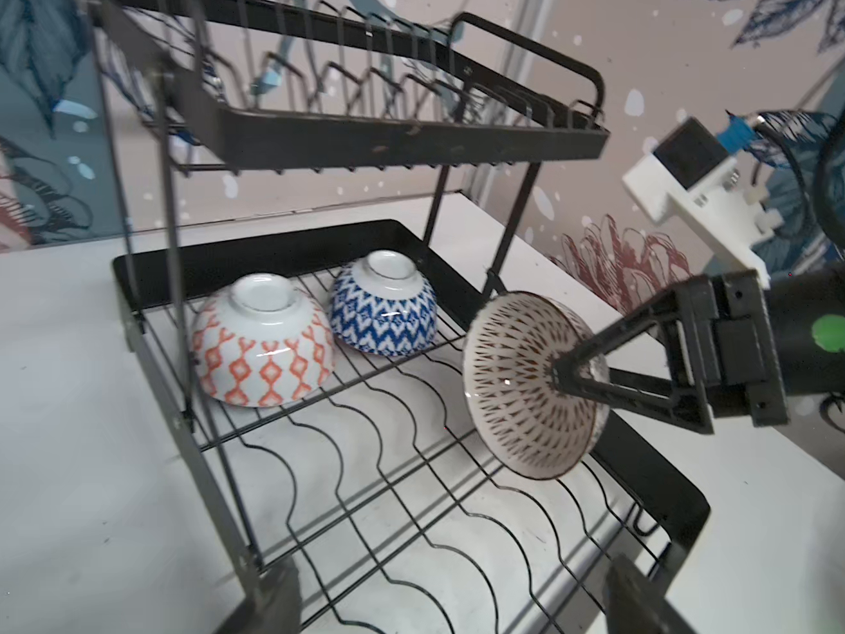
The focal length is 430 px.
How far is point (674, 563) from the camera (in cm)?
32.3
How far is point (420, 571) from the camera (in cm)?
27.8
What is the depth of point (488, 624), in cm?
26.7
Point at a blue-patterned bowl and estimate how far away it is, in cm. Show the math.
Pixel: (385, 309)
Edge pixels: (382, 354), (386, 250)
Span in the image = √((386 - 382)² + (354 - 250)²) = 104 px
Real span ≈ 9.4 cm
Depth = focal length × real span / span in the image = 430 × 9.4 / 104 = 38.9 cm
